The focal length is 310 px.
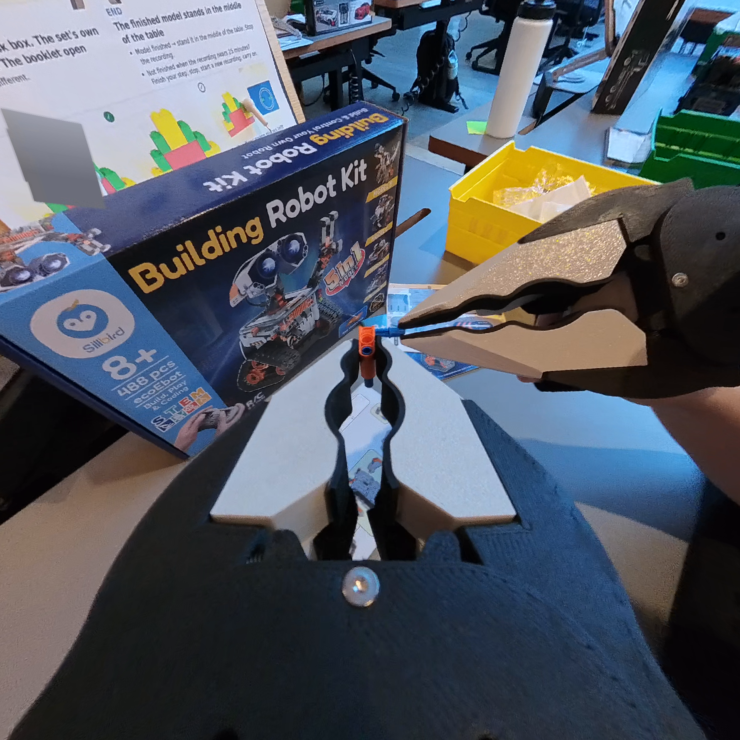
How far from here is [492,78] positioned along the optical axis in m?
3.364

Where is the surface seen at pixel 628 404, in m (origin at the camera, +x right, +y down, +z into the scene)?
(0.308, 0.042, 0.370)

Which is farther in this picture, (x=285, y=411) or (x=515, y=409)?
(x=515, y=409)

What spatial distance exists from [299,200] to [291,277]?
0.064 meters

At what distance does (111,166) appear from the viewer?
0.241 metres

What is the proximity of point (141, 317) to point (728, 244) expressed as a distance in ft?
0.979

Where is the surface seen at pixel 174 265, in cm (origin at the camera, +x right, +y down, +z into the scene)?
(-12.2, -6.5, 19.5)

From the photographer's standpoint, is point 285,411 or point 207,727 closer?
point 207,727

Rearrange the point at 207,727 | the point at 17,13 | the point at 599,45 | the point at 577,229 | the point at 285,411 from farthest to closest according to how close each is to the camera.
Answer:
the point at 599,45 > the point at 17,13 > the point at 577,229 > the point at 285,411 > the point at 207,727

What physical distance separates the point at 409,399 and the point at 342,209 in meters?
0.235

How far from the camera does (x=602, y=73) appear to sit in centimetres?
100.8

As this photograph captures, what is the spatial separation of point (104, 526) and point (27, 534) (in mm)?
69

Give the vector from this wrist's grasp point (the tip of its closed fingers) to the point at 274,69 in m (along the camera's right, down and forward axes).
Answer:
(-0.098, -0.295, 0.167)

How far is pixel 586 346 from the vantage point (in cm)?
13.2

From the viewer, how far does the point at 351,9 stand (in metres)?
1.510

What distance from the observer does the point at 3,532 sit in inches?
11.41

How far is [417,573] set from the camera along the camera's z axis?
52 millimetres

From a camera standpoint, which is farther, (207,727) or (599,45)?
(599,45)

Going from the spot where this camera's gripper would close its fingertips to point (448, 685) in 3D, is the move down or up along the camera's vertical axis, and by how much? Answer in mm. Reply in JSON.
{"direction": "down", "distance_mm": 55}

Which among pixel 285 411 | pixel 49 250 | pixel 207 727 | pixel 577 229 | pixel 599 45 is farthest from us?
pixel 599 45

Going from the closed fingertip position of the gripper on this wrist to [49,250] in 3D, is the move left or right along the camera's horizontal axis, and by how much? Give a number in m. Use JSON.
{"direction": "left", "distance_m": 0.169}

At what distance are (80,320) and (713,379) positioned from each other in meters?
0.306

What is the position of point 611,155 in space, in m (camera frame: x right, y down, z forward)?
(0.516, -0.458, 0.664)

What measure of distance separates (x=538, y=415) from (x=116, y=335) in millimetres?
399

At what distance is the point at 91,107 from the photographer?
22.4 centimetres

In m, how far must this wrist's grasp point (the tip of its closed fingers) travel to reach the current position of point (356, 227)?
0.193

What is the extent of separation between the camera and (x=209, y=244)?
7.97 inches
